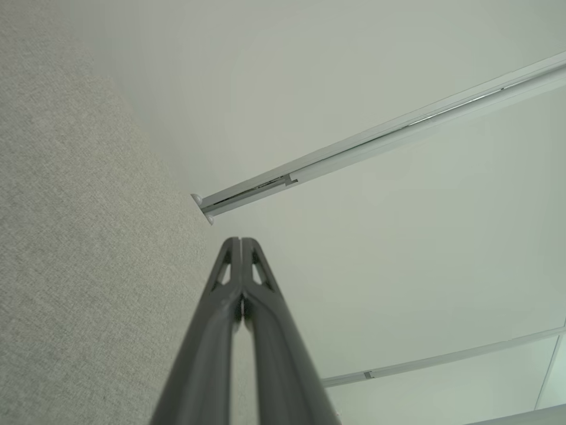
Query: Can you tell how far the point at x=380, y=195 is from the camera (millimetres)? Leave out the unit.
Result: 843
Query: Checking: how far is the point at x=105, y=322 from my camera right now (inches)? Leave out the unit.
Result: 7.5
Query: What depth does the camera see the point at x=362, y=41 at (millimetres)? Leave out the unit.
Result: 639
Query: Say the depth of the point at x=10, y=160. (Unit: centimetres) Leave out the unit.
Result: 16.6
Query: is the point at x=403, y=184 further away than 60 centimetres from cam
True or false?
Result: true
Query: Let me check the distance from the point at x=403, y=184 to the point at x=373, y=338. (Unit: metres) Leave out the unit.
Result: 0.692
